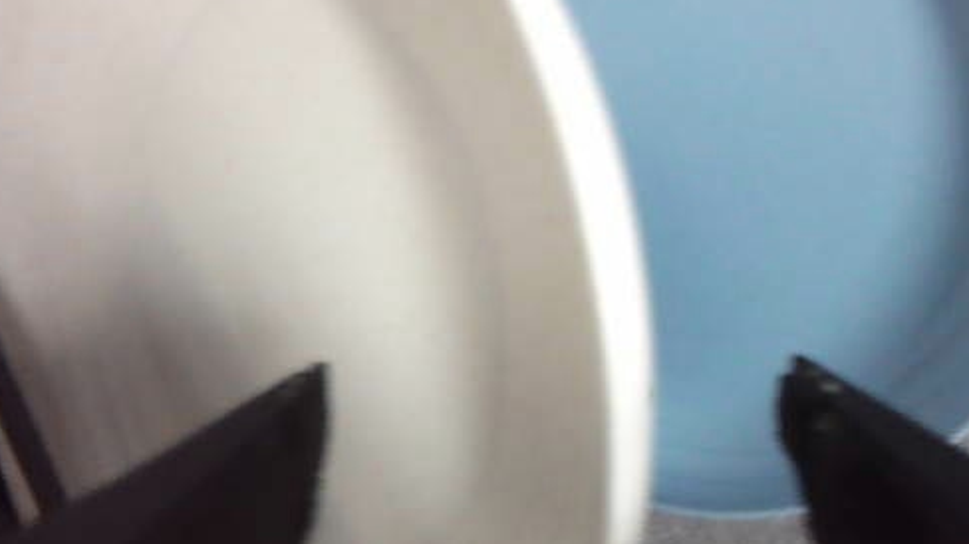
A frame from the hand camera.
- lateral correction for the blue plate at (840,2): Right: 3.0 in
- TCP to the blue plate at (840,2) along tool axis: 5.0 in
